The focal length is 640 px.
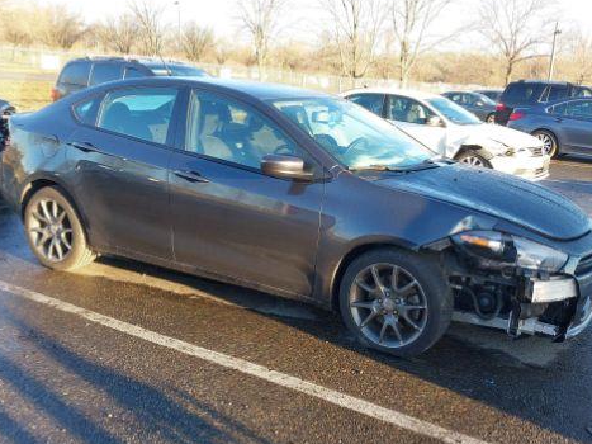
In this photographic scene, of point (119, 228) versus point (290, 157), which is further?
point (119, 228)

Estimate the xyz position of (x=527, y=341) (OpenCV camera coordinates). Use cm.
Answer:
(159, 82, 429)

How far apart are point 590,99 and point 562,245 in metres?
12.3

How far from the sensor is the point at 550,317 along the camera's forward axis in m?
3.86

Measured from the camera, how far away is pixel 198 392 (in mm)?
3553

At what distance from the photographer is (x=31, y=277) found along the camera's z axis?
5.45 m

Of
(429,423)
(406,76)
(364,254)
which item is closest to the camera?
(429,423)

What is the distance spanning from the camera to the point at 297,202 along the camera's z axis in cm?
422

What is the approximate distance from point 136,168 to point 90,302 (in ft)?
3.50

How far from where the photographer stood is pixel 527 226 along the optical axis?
3.81 metres

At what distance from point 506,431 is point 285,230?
1871 mm

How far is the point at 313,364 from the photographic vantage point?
154 inches

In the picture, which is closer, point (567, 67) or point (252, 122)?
point (252, 122)

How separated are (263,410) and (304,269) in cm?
112

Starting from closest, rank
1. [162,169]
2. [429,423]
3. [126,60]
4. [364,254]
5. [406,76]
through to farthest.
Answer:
[429,423] → [364,254] → [162,169] → [126,60] → [406,76]

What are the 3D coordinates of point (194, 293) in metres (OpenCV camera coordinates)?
(-0.80, 0.57, 5.10)

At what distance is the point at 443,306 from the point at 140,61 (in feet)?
36.9

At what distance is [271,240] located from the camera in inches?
170

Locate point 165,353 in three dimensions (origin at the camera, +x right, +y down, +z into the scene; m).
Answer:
(-0.82, 0.82, 4.05)

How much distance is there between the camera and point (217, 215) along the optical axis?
4.55 metres

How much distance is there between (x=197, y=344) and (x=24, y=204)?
8.07ft

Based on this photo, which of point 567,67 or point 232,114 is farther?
point 567,67

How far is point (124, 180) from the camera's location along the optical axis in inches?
196
